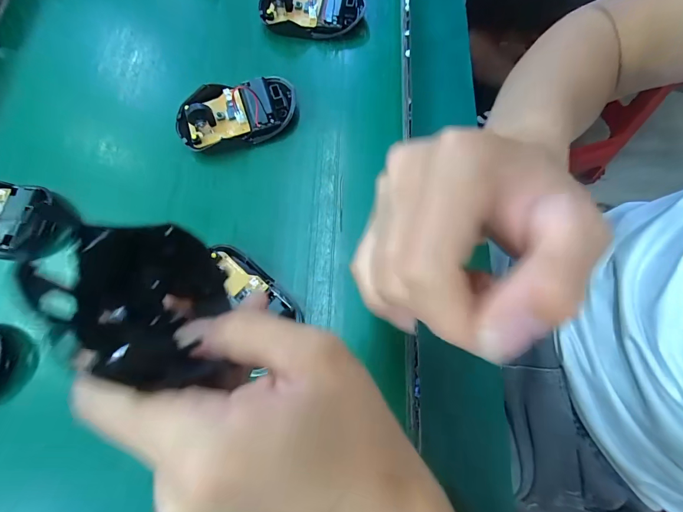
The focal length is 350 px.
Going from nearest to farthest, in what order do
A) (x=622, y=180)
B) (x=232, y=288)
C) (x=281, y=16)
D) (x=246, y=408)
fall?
(x=246, y=408) < (x=232, y=288) < (x=281, y=16) < (x=622, y=180)

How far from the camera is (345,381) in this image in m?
0.126

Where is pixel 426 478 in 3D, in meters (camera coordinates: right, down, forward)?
(0.033, 0.087, 0.135)

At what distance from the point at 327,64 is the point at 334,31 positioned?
0.089 ft

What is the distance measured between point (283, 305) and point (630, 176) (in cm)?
136.9

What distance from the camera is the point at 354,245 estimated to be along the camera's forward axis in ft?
0.825

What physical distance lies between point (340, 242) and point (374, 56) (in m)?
0.186

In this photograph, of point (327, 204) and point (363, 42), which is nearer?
point (327, 204)

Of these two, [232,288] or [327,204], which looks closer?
[232,288]

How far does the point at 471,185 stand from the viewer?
0.108 m

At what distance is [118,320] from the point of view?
0.118 m

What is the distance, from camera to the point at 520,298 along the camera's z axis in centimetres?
10.2

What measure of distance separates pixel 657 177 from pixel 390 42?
125.8 cm

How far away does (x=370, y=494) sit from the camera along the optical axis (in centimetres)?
11.7

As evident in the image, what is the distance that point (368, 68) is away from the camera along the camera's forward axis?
31.5 cm

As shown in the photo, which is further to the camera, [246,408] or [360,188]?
[360,188]

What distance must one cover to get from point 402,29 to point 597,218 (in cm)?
28.2

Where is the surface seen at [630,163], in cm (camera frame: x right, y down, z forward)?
(93.3, -29.8, 111.8)

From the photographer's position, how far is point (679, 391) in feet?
0.839

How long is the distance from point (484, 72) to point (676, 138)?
711 millimetres

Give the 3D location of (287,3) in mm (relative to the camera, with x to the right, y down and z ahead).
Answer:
(-48, -225, 309)

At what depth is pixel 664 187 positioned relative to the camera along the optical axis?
111.3 cm

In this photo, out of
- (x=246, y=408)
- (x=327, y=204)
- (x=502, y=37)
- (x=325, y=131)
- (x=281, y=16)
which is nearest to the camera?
(x=246, y=408)
